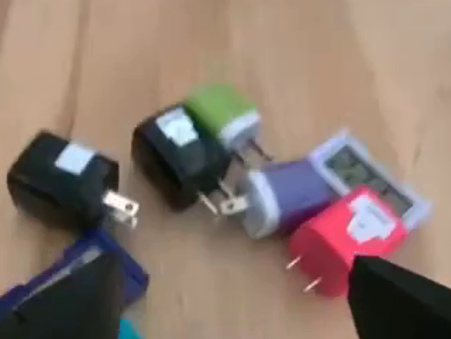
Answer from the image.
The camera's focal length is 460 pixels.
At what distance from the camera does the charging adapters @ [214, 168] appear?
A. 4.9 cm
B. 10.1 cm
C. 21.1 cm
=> C
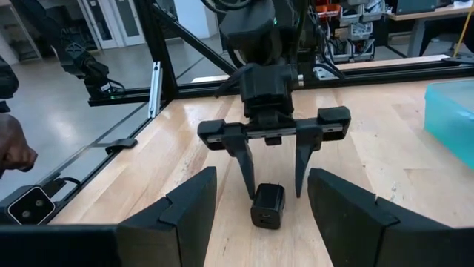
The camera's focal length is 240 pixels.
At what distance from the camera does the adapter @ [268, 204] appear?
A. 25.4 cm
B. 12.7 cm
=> A
